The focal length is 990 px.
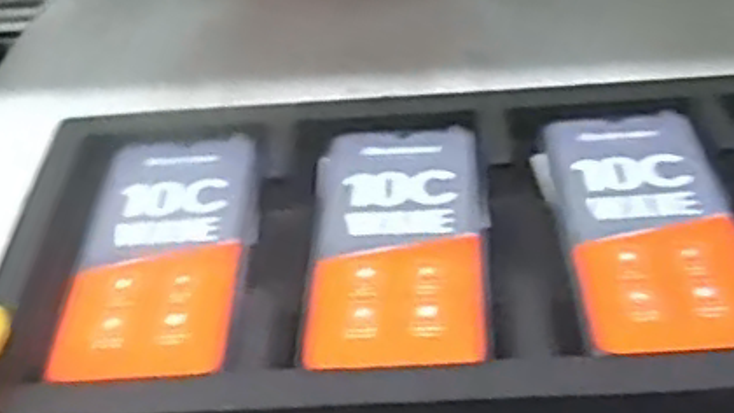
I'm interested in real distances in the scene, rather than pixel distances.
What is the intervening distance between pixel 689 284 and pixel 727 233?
0.141 ft

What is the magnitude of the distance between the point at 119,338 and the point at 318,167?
0.141m

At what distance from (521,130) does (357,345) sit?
17.3 cm

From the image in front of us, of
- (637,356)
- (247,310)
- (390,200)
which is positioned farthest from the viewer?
(390,200)

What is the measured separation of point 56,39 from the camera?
0.770m

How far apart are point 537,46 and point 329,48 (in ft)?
0.518

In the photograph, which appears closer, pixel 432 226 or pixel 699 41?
pixel 432 226

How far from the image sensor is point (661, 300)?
0.424m

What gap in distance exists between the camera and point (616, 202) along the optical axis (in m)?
0.478

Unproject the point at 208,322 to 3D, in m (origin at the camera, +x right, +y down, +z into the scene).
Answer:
(-0.070, 0.051, 0.436)

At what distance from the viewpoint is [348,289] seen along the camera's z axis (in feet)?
1.459

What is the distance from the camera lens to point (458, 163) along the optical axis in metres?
0.508

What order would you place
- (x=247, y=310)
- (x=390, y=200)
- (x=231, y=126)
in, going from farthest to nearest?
(x=231, y=126), (x=390, y=200), (x=247, y=310)

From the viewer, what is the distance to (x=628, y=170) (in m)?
0.496

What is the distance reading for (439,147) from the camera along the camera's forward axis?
0.521 metres

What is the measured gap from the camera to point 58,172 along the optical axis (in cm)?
52.3

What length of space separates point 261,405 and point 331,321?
0.056m

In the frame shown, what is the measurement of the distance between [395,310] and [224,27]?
42.1 cm

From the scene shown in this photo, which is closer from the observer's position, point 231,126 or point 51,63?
point 231,126

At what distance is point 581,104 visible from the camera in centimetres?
53.5

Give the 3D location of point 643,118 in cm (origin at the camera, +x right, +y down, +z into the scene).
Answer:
(14.7, -4.7, 52.3)

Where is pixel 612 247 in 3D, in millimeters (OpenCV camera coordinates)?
(113, 19, 452)

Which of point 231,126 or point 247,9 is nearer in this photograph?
point 231,126
